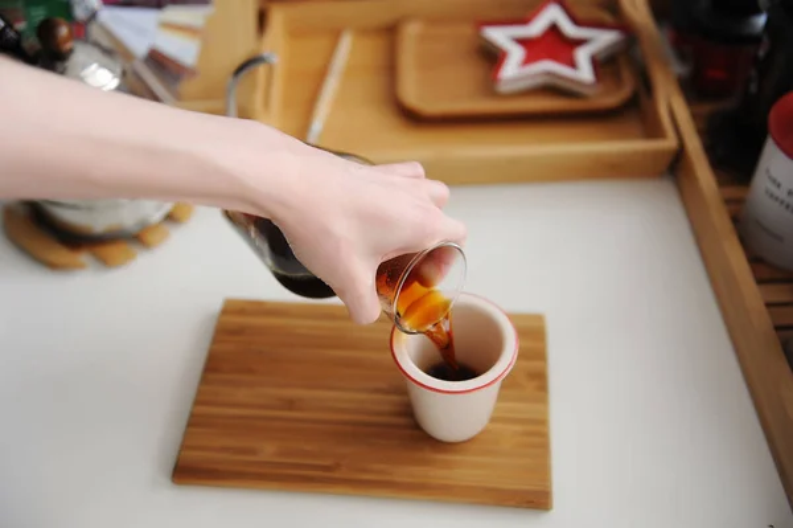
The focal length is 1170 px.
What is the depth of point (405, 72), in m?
0.990
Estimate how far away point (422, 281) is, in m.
0.733
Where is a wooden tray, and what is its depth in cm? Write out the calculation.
Location: (353, 414)
Opposite edges: (197, 391), (549, 446)
Apparent span = √((549 − 197)² + (446 − 391)²) = 356 px
True span ≈ 24.0 cm
Depth = focal length × true span / apparent span = 1170 × 24.0 / 356 = 78.9 cm
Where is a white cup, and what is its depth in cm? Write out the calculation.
Location: (469, 351)
Opposite edges: (428, 434), (492, 303)
Apparent span = √((492 − 428)² + (434 − 303)²) = 146 px
True span ≈ 9.3 cm
Depth = focal length × true span / apparent span = 1170 × 9.3 / 146 = 74.5 cm
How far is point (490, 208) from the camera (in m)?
0.918
